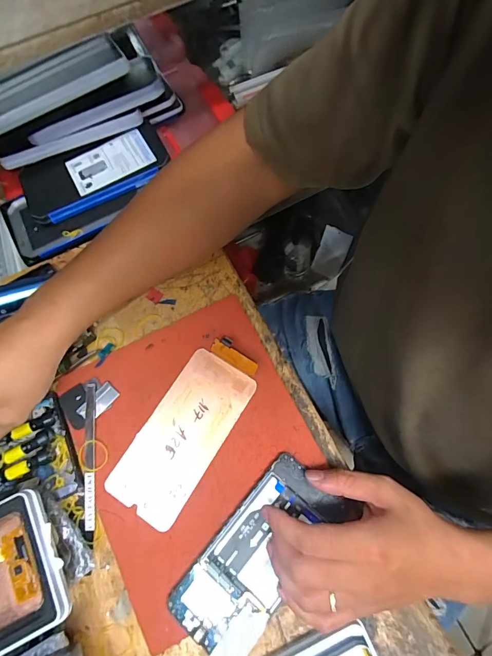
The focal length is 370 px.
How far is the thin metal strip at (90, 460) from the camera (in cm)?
34.8
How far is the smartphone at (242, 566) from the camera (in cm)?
31.7
